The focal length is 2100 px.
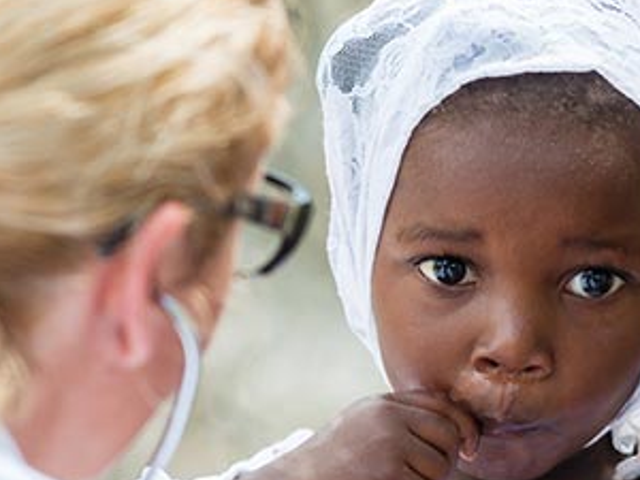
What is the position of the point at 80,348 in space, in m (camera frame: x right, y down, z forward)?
(-0.20, 0.09, 1.79)

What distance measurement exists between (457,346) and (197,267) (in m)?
0.59

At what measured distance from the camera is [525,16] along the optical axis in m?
2.40

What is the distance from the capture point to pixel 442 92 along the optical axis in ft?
7.83

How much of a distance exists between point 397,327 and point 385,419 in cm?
11

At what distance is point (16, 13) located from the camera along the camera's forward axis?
1.65 meters

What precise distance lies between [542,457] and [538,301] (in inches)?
9.1

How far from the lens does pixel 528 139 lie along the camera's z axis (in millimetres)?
2332

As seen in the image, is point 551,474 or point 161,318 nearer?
point 161,318

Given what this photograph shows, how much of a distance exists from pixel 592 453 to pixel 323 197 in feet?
15.5

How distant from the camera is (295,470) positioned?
2550 millimetres

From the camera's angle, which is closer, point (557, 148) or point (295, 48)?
point (295, 48)

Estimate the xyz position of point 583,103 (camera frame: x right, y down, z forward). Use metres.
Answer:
(0.30, -0.15, 2.35)

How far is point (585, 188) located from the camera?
2.31 meters

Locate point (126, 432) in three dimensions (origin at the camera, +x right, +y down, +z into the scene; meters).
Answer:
(-0.17, 0.17, 1.91)

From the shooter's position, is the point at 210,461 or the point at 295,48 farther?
the point at 210,461

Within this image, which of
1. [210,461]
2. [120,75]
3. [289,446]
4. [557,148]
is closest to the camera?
[120,75]

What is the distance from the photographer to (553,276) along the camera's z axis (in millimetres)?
2318

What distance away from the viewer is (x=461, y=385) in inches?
93.3

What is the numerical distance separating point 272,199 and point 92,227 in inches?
8.7

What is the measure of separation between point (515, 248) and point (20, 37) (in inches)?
31.8

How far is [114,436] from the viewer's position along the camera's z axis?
6.24 feet

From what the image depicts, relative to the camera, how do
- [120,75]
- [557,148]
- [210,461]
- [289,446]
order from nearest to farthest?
[120,75] → [557,148] → [289,446] → [210,461]
